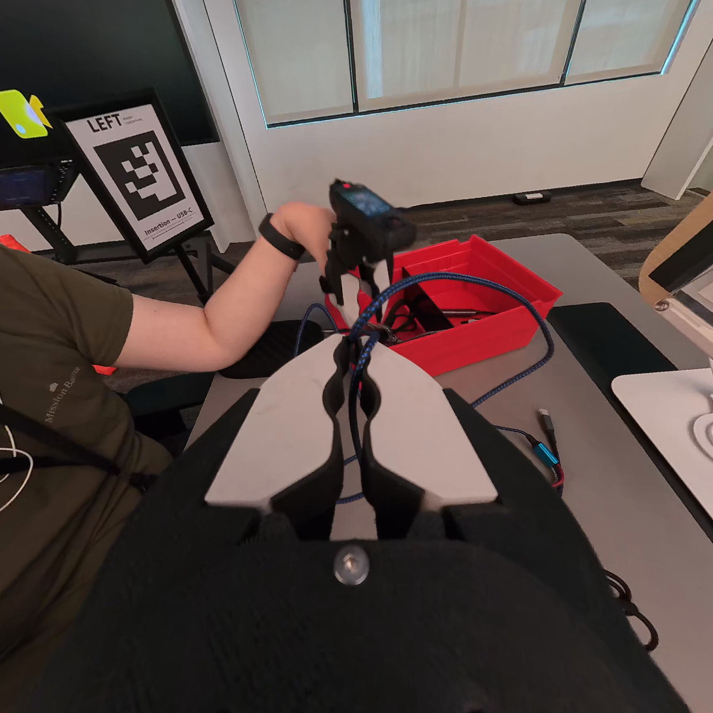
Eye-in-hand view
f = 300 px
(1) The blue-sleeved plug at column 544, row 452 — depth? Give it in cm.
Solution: 34.2
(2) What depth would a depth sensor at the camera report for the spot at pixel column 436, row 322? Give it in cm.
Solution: 46.6
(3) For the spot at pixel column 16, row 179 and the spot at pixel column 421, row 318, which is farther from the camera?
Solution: spot at pixel column 16, row 179
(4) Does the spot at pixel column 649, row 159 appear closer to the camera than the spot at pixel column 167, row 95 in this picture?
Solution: No
